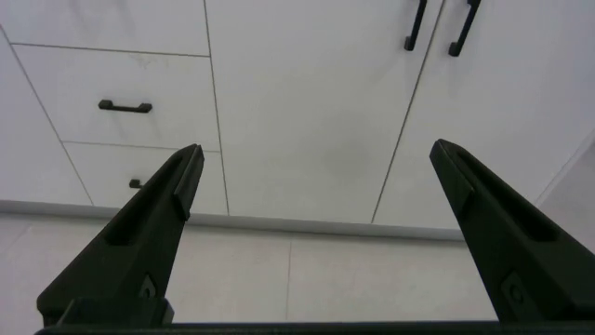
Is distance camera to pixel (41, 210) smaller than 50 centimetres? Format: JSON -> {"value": false}
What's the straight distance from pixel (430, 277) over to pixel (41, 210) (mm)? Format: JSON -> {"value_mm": 1136}
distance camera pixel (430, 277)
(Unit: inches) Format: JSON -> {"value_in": 32.3}
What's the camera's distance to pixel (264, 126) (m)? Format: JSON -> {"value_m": 0.633}
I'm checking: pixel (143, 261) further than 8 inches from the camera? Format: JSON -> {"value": false}
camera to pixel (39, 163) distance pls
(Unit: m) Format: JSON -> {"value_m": 0.734}
